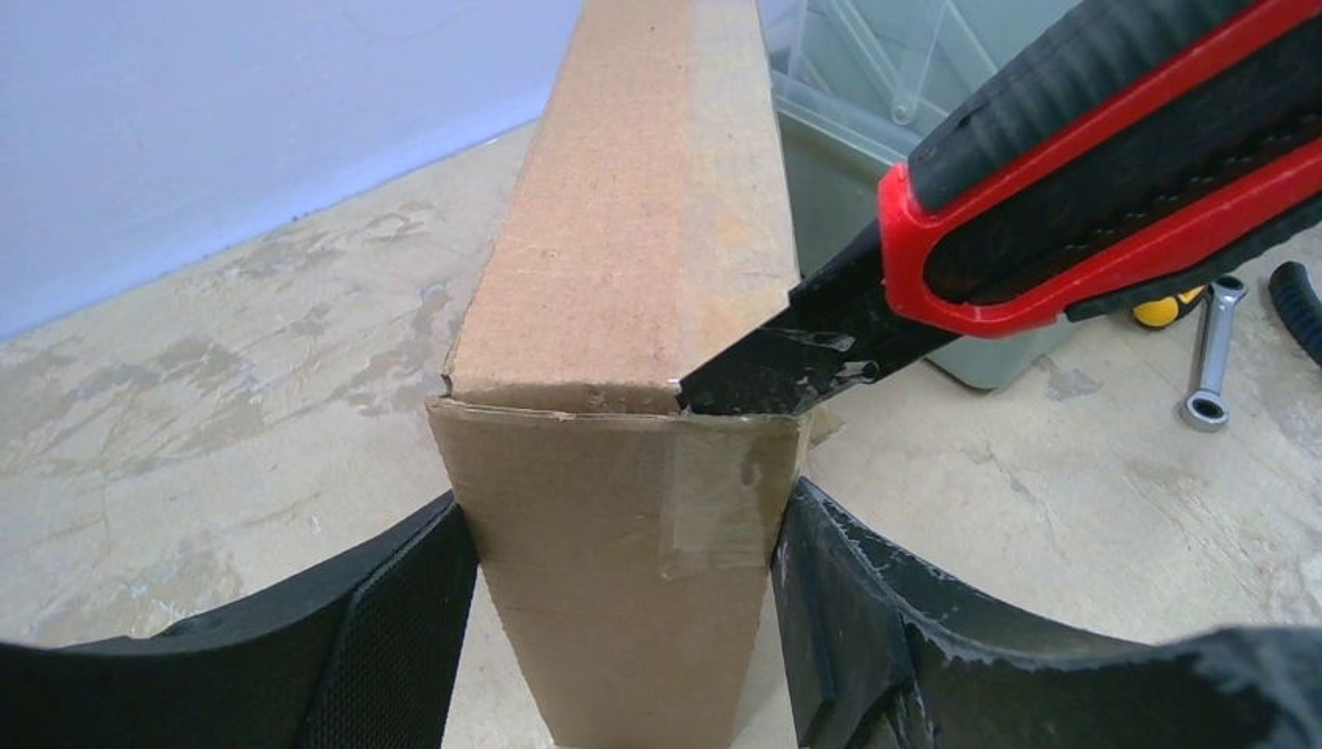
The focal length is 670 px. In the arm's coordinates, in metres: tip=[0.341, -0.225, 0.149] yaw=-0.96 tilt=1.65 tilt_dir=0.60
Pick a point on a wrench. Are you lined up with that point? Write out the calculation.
Wrench: pixel (1204, 414)
Spot straight below the gripper: (635, 490)
Error right in the picture ≈ 0.273 m
Error up in the picture ≈ 0.139 m
Picture right, in the arm's axes = (cos(yaw), sin(yaw)) = (cos(-0.96), sin(-0.96)) = (0.574, -0.819)
Picture up, in the arm's axes = (-sin(yaw), cos(yaw)) = (0.819, 0.574)
Move = error right × picture right + error up × picture up = 0.273 × (0.574, -0.819) + 0.139 × (0.819, 0.574) = (0.271, -0.144) m
New position = tip + move = (0.341, -0.225) + (0.271, -0.144) = (0.612, -0.369) m
Length of the move = √(0.271² + (-0.144)²) = 0.307 m
Lined up (within 0.02 m)? 0.307 ≥ 0.02, so no
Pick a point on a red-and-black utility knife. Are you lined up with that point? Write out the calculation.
Red-and-black utility knife: pixel (1116, 172)
Spot straight below the gripper: (635, 490)
Error right in the picture ≈ 0.058 m
Error up in the picture ≈ -0.026 m (measured in the arm's xy plane; from this camera angle, the point appears above the landing spot)
Picture right, in the arm's axes = (cos(yaw), sin(yaw)) = (cos(-0.96), sin(-0.96)) = (0.574, -0.819)
Picture up, in the arm's axes = (-sin(yaw), cos(yaw)) = (0.819, 0.574)
Move = error right × picture right + error up × picture up = 0.058 × (0.574, -0.819) + (-0.026) × (0.819, 0.574) = (0.012, -0.062) m
New position = tip + move = (0.341, -0.225) + (0.012, -0.062) = (0.353, -0.287) m
Length of the move = √(0.012² + (-0.062)²) = 0.063 m
Lined up (within 0.02 m)? 0.063 ≥ 0.02, so no
